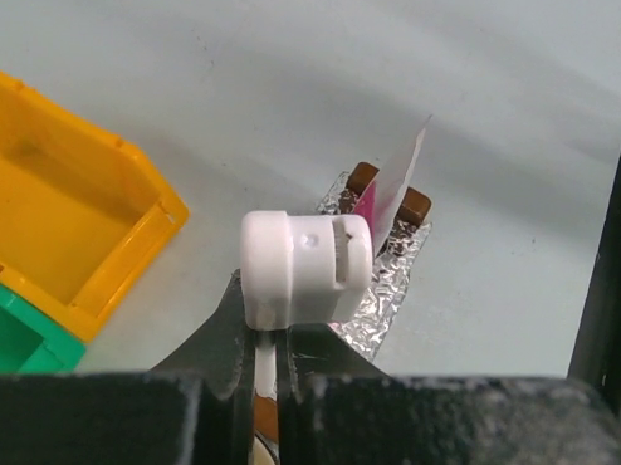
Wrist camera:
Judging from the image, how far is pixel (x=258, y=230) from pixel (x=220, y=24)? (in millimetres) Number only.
473

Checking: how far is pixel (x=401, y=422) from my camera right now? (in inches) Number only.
1.3

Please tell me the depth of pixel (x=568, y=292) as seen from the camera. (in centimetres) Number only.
42.8

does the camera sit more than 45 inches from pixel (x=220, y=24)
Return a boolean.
False

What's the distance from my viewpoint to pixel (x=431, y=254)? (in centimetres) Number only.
42.3

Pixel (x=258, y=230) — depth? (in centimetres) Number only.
8.1

